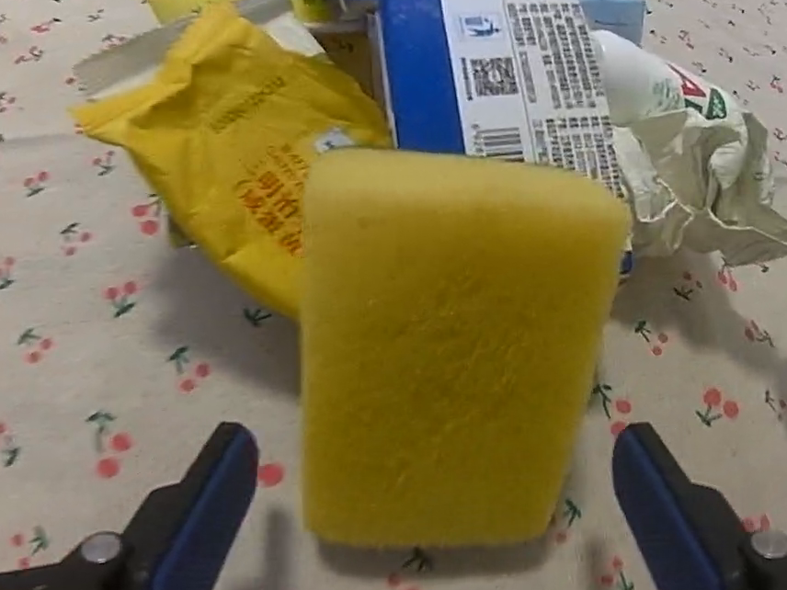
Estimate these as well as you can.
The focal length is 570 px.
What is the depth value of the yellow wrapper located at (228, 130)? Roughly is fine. Roughly 14 centimeters.
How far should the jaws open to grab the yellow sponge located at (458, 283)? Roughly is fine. Roughly 6 centimeters.
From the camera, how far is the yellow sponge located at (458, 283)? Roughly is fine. Roughly 10 centimeters.
